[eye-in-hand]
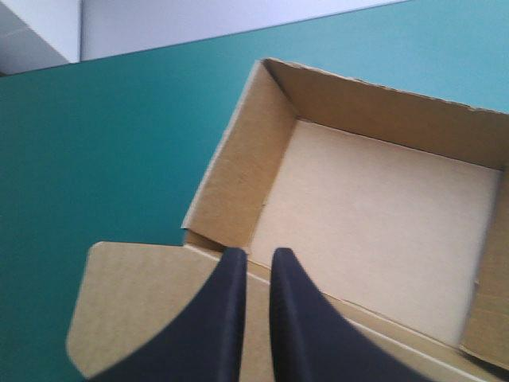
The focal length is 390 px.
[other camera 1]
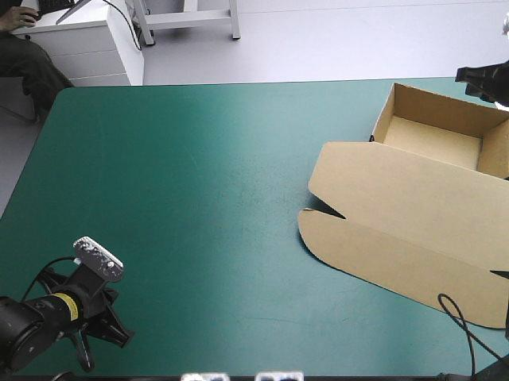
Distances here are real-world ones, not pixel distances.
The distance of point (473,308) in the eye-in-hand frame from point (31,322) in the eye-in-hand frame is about 47.0 cm.
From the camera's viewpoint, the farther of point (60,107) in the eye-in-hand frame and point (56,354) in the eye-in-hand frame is point (60,107) in the eye-in-hand frame.
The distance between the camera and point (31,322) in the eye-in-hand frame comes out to 46.5 cm.
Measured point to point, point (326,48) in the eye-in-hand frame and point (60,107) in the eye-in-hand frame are 38.6 cm apart.
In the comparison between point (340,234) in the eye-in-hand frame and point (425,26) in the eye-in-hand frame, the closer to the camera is point (340,234) in the eye-in-hand frame.
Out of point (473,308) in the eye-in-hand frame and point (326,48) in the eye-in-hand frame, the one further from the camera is point (326,48) in the eye-in-hand frame.
